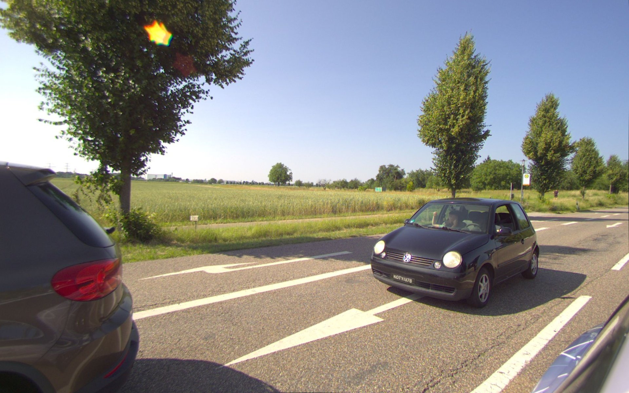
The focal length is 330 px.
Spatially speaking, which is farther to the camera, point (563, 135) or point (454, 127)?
point (563, 135)

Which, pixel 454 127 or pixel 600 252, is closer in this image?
pixel 600 252

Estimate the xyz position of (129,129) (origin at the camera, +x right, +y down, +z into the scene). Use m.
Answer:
(-4.49, -1.53, 8.10)

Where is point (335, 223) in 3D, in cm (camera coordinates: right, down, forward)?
(112, 130, 1427)

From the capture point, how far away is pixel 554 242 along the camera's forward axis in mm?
10086

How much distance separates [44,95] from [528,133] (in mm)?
39242

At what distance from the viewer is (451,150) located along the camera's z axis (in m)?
20.4

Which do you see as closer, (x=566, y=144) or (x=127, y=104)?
(x=127, y=104)

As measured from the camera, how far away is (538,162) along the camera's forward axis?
34.2 metres

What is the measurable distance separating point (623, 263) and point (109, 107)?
12.5 meters

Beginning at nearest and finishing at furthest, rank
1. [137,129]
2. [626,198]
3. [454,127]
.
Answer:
[137,129] < [454,127] < [626,198]

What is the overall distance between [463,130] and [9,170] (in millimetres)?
21400

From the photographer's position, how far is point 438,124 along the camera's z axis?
19946 millimetres

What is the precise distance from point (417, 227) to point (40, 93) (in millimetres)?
9449

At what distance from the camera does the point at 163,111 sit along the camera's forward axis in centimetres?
885

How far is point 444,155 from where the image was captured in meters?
20.8

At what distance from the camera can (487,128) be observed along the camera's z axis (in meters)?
19.4

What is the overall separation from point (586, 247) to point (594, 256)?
167 centimetres

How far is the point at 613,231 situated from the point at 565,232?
111 inches

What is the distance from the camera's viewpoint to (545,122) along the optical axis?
3314 centimetres

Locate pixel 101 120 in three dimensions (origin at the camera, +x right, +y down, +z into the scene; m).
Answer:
(-5.27, -1.75, 8.19)

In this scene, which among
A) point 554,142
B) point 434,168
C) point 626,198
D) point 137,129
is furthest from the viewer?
point 626,198

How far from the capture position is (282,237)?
424 inches
